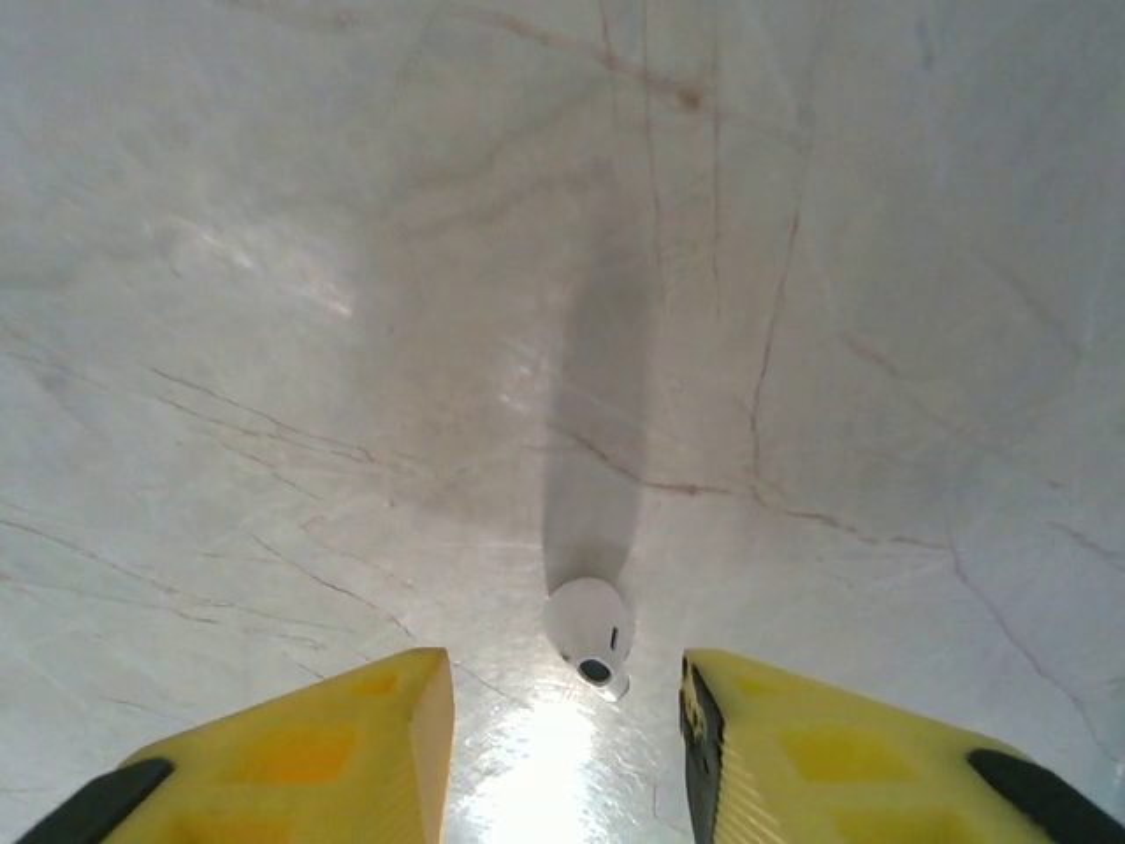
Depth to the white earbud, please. 0.107 m
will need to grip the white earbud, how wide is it 0.016 m
